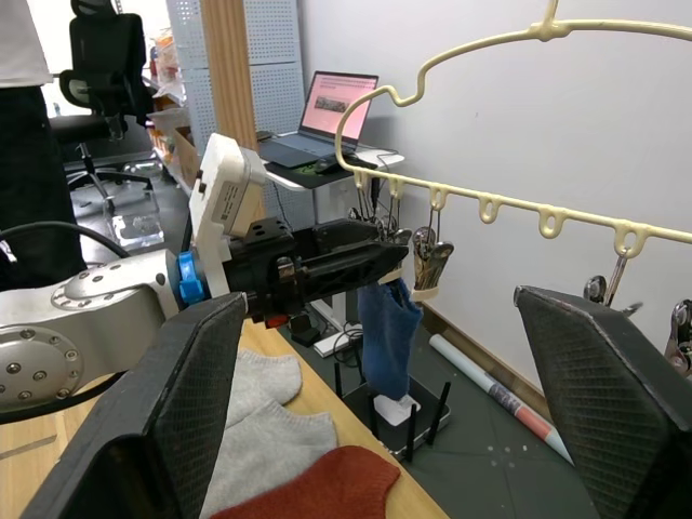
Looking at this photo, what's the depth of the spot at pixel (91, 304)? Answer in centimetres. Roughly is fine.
Estimated at 22 cm.
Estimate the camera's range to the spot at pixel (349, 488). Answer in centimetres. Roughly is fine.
Roughly 35 cm from the viewpoint.
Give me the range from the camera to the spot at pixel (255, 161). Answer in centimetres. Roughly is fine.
Its depth is about 22 cm.
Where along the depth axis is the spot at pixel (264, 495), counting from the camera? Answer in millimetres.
Somewhere near 340 mm.
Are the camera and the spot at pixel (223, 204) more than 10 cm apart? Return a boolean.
True
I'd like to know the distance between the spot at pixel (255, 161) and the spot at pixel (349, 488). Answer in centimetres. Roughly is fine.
About 28 cm.
